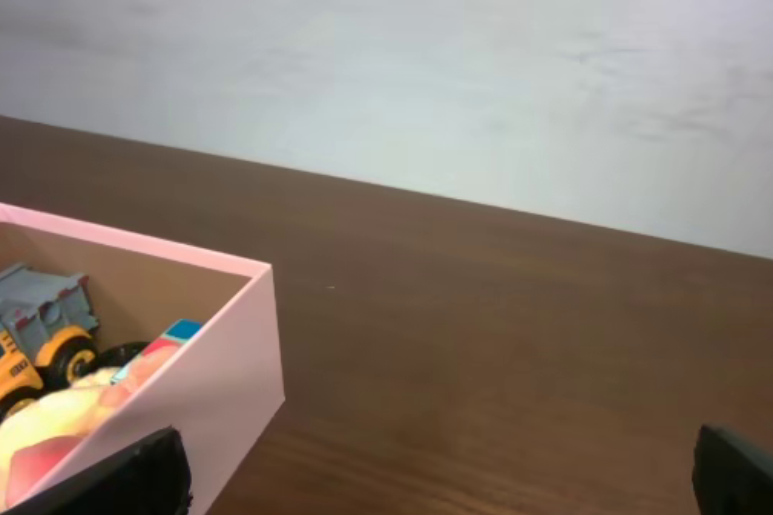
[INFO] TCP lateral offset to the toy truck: Left: 22.5 cm.
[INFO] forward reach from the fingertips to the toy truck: 15.4 cm.
